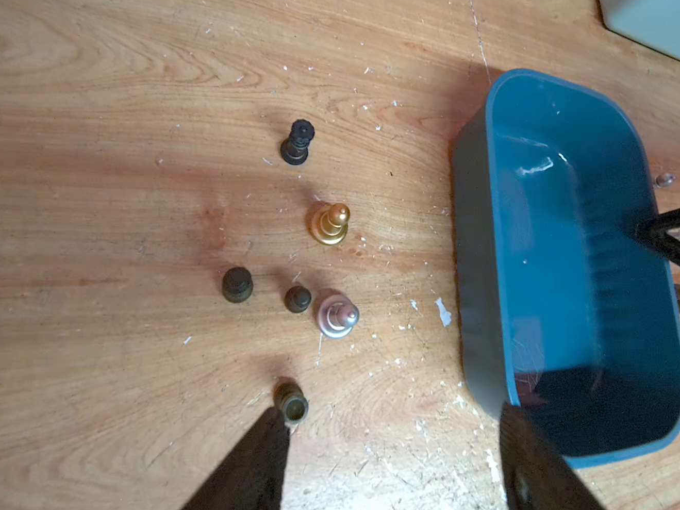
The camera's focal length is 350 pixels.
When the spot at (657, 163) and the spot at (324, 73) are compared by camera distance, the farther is the spot at (657, 163).
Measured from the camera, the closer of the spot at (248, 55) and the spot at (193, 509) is the spot at (193, 509).
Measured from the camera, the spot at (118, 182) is 0.22 m away.
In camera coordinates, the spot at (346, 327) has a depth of 0.22 m.
